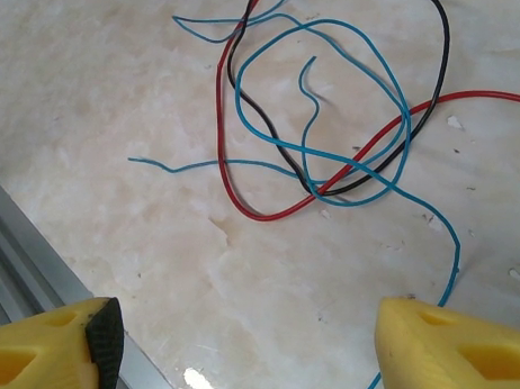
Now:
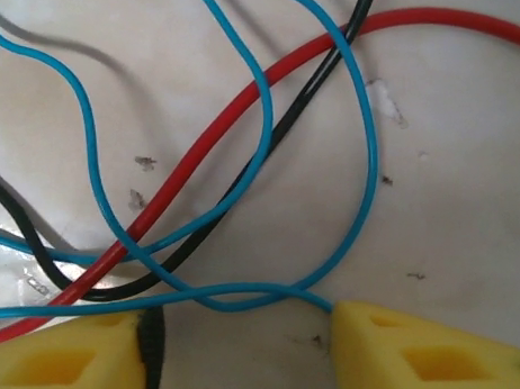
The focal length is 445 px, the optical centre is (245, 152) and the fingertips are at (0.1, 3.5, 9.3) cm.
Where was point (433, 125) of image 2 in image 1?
[477, 130]
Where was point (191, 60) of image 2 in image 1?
[377, 112]
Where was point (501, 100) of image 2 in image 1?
[509, 120]
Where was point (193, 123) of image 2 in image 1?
[373, 131]
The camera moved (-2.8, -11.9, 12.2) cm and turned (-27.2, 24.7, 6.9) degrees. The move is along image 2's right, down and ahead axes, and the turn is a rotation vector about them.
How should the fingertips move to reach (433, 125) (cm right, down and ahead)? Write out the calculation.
Same point in image 1: (477, 130)
Lens distortion: small
With the camera's turn undone = (477, 130) rotated by (27.2, -24.7, -6.9) degrees = (264, -109)
Parallax in y = -109 − 125 = -234 px
Pixels from centre = -109 − 152 = -261 px
Depth = (focal length × move down − pixels from centre × move ahead) / parallax = (445 × (-11.9) − (-261) × 12.2) / (-234) = (-5295.5 − (-3184.2)) / (-234) = -2111.3 / (-234) = 9.0 cm
Right of the camera = (x − centre x) × depth / focal length = (433 − 245) × 9.0 / 445 = 3.8 cm
Down from the camera = (y − centre y) × depth / focal length = (125 − 152) × 9.0 / 445 = -0.5 cm
From the fingertips = (right, down, depth) − fingertips = (3.8, -0.5, 9.0) − (0.1, 3.5, 9.3) = (3.7, -4.0, -0.3) cm
Between the fingers? no
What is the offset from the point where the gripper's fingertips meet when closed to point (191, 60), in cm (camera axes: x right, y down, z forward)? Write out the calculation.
Same point in image 1: (377, 112)
Lens distortion: small
With the camera's turn undone = (377, 112) rotated by (27.2, -24.7, -6.9) degrees = (162, -134)
Parallax in y = -134 − 60 = -194 px
Pixels from centre = -134 − 152 = -286 px
Depth = (focal length × move down − pixels from centre × move ahead) / parallax = (445 × (-11.9) − (-286) × 12.2) / (-194) = (-5295.5 − (-3489.2)) / (-194) = -1806.3 / (-194) = 9.3 cm
Right of the camera = (x − centre x) × depth / focal length = (191 − 245) × 9.3 / 445 = -1.1 cm
Down from the camera = (y − centre y) × depth / focal length = (60 − 152) × 9.3 / 445 = -1.9 cm
From the fingertips = (right, down, depth) − fingertips = (-1.1, -1.9, 9.3) − (0.1, 3.5, 9.3) = (-1.2, -5.4, 0.0) cm
Between the fingers? no
